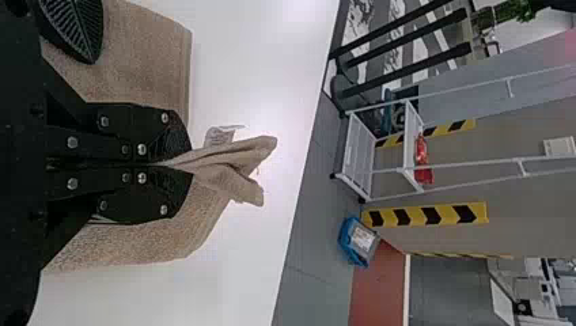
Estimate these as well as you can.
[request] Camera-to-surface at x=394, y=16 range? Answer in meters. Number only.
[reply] 3.64
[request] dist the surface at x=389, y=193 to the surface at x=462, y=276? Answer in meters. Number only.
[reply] 2.84
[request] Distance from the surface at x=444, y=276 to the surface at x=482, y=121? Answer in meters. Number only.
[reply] 2.27
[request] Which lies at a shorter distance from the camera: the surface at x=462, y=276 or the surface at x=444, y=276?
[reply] surface at x=444, y=276
